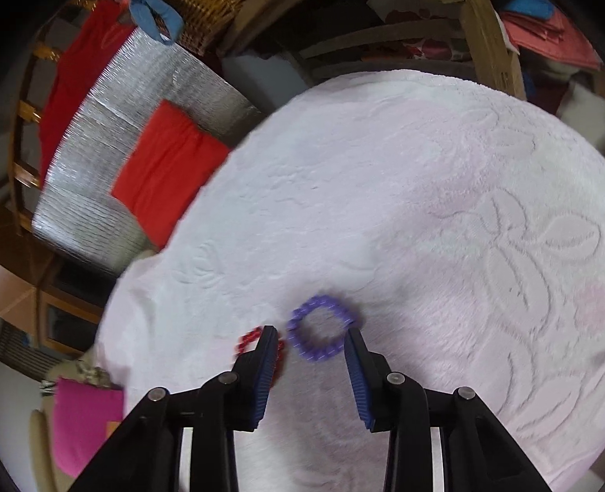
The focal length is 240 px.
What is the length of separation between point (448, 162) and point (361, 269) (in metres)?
0.121

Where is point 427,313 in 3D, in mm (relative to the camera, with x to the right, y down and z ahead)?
(80, 41, 134)

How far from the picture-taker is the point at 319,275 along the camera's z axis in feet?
0.666

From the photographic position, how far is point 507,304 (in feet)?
0.334

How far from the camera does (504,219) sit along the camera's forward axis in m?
0.123

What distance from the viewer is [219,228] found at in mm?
367

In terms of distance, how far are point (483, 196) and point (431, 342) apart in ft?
0.371

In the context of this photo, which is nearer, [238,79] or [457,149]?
[457,149]

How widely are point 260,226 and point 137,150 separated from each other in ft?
2.443

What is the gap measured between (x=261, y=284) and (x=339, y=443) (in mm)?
164

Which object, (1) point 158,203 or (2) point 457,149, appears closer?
(2) point 457,149

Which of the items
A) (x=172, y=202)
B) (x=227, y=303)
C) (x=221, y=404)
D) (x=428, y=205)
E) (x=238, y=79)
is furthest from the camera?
(x=238, y=79)

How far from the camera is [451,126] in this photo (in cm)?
18.3

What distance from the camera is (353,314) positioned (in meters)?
0.166

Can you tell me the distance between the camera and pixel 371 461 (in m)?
0.103

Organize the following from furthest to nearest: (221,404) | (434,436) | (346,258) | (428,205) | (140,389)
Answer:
(140,389) > (346,258) > (428,205) > (434,436) > (221,404)

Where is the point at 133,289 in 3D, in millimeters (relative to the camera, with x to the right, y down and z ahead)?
(-461, 105, 528)

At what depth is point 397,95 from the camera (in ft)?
0.833

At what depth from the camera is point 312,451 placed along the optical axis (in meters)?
0.128

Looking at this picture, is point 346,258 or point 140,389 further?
point 140,389

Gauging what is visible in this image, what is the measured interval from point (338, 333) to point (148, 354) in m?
0.443

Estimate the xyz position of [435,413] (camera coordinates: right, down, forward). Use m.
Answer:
(0.044, 0.053, 0.055)

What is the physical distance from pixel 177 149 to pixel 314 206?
2.119 feet
